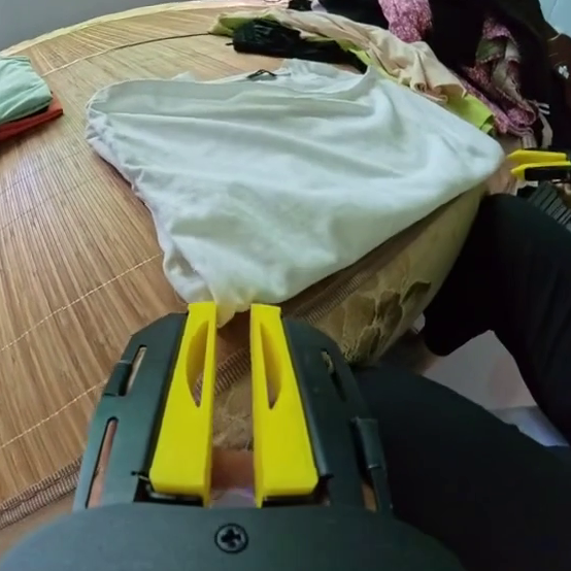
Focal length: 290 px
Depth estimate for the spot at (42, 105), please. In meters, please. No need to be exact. around 0.27 m
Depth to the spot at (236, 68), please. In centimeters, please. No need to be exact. around 45 cm
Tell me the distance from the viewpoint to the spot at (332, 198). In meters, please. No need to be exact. around 0.23 m
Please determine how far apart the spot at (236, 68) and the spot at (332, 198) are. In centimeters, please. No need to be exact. around 41 cm
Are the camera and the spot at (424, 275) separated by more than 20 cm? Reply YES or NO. YES
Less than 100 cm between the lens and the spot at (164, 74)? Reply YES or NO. YES
